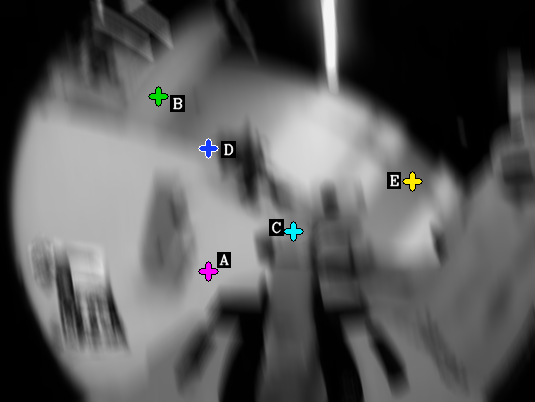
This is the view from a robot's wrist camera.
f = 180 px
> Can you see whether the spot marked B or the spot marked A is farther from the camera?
spot marked B
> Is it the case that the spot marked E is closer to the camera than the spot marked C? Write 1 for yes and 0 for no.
0
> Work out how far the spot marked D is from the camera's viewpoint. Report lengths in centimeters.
249.0
